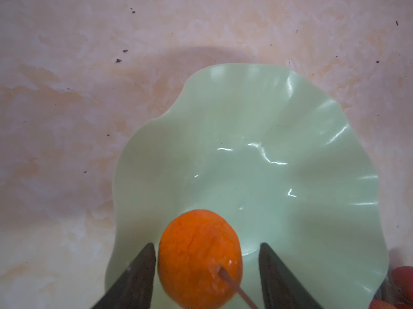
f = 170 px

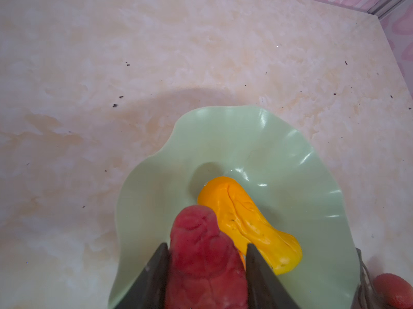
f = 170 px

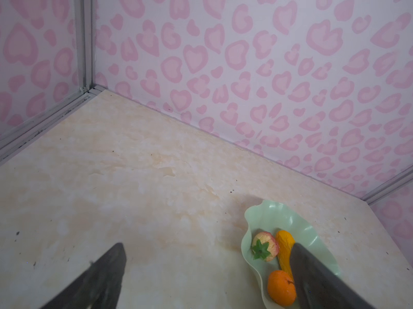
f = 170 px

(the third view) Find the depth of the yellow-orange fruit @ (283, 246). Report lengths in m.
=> Depth: 0.366 metres.
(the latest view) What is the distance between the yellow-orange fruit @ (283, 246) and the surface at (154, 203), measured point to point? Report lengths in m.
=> Best guess: 0.284 metres.
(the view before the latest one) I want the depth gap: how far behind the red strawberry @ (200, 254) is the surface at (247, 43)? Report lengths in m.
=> Approximately 0.201 metres.
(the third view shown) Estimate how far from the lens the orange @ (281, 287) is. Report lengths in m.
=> It's roughly 0.302 metres from the lens.
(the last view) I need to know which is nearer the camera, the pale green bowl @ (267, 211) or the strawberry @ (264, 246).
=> That's the strawberry.
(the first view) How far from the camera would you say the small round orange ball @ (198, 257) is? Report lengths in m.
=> I'd estimate 0.082 metres.
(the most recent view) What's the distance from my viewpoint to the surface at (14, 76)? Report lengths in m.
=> 0.353 metres from the camera.
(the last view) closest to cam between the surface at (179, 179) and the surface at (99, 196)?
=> That's the surface at (99, 196).
